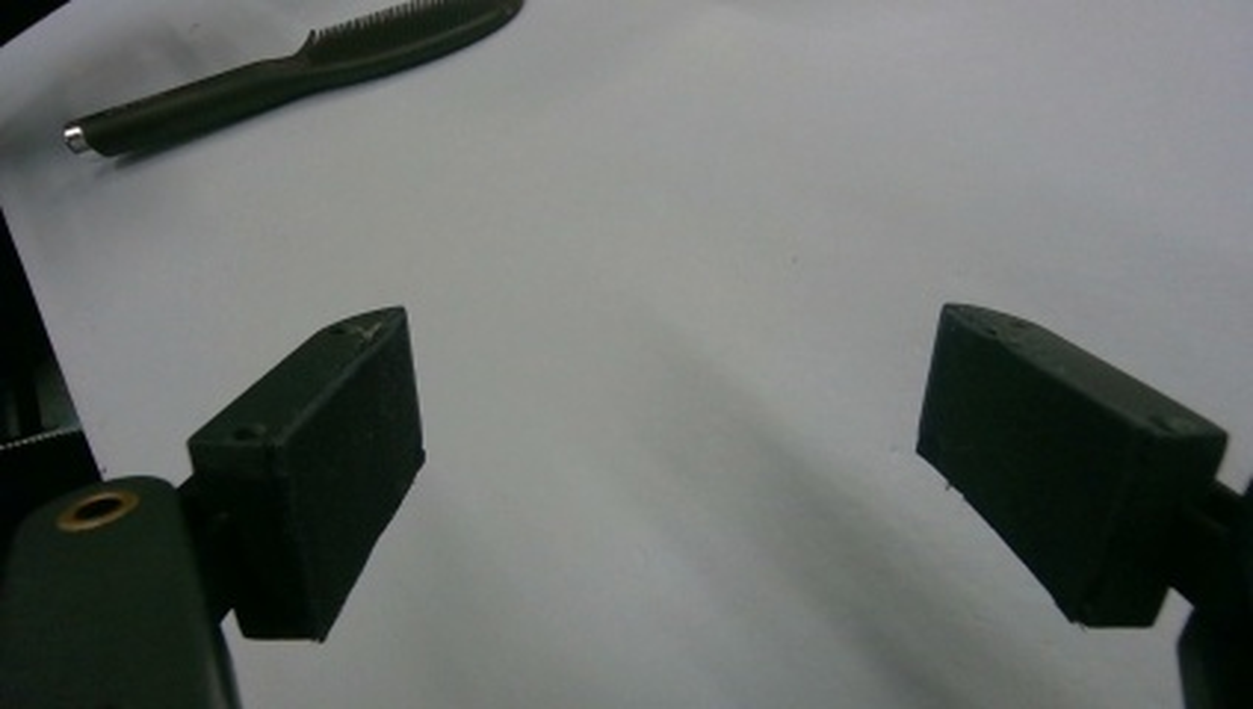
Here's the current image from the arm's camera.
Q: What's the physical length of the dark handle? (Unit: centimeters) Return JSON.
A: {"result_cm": 11.7}
